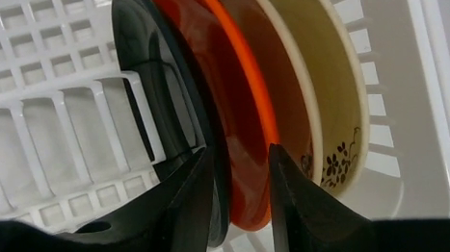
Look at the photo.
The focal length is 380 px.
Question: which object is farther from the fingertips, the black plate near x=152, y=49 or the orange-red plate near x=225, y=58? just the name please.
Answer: black plate

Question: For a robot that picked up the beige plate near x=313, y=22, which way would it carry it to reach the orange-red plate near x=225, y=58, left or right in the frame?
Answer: left

